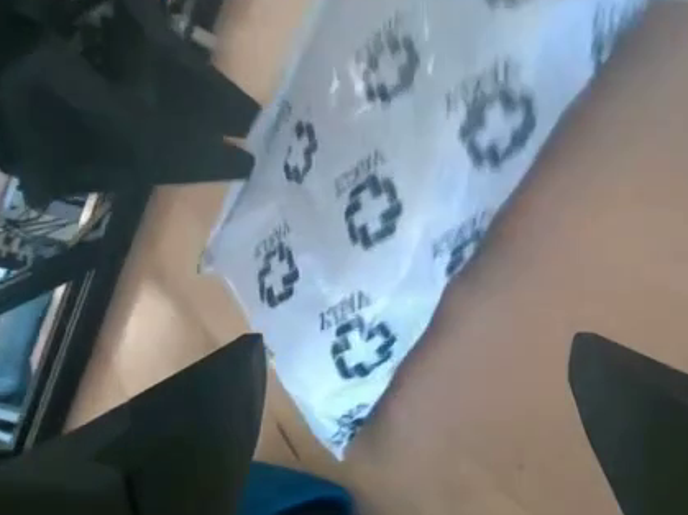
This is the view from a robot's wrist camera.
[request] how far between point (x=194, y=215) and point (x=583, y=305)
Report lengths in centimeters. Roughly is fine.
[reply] Just about 31 cm.
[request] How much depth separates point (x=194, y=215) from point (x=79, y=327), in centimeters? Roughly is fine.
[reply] by 9 cm
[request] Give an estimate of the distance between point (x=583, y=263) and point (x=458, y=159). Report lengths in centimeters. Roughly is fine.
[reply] I get 5 cm.
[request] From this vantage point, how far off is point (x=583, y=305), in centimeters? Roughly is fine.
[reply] It's roughly 16 cm from the lens.
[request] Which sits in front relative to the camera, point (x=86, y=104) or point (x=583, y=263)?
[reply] Point (x=583, y=263) sits closer.
